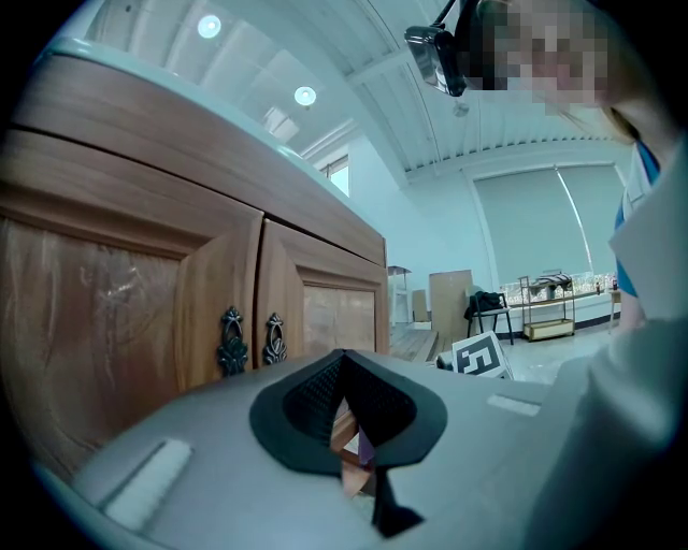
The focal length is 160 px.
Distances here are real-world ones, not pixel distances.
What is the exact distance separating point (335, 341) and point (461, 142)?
3.367 meters

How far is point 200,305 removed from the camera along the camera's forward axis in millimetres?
83

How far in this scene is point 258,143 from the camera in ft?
0.402

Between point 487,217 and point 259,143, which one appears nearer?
point 259,143

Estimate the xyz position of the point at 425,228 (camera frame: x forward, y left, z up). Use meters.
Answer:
(2.501, -1.365, 0.702)

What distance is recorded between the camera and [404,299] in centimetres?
235.7

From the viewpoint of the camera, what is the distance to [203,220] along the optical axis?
0.286ft

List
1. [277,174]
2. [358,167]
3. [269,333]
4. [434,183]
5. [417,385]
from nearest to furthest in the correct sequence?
[417,385]
[269,333]
[277,174]
[434,183]
[358,167]

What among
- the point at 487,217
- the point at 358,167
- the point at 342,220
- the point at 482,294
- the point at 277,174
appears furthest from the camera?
the point at 358,167

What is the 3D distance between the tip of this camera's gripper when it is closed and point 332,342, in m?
0.094

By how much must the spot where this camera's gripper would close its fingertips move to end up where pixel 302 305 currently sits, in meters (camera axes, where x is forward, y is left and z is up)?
(0.046, 0.048, 0.018)

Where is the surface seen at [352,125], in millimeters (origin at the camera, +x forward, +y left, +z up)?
(3090, -205, 3456)

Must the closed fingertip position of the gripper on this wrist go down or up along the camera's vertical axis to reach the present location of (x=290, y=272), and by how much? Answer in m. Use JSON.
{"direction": "up", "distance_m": 0.051}

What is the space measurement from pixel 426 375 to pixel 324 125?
15.498ft

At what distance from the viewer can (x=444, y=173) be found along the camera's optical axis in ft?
7.772

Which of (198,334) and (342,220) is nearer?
(198,334)

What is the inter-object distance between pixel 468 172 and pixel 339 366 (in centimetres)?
347.5

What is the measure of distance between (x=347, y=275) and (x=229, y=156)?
19.1 cm

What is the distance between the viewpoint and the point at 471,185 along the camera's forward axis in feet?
7.005

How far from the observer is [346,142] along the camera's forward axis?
363.8cm

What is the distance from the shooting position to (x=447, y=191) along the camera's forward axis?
7.694 feet

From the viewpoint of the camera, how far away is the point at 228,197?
102 mm

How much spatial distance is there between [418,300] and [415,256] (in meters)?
0.734

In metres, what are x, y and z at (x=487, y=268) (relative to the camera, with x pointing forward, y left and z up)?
(1.935, -2.128, 0.031)

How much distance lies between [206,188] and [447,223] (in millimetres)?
2939

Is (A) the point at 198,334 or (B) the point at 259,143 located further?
(B) the point at 259,143

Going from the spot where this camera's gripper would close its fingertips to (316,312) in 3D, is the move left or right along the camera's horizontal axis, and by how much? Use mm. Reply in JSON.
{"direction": "left", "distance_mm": 38}
